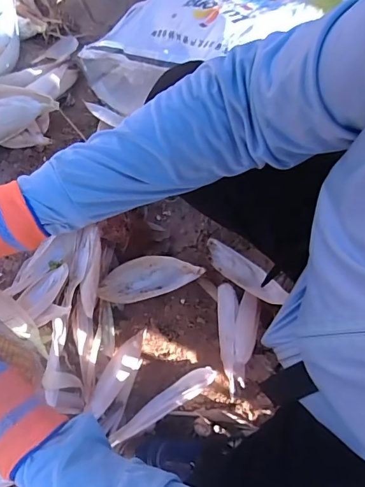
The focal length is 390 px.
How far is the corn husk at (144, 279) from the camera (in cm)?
79.5
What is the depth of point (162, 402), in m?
0.73
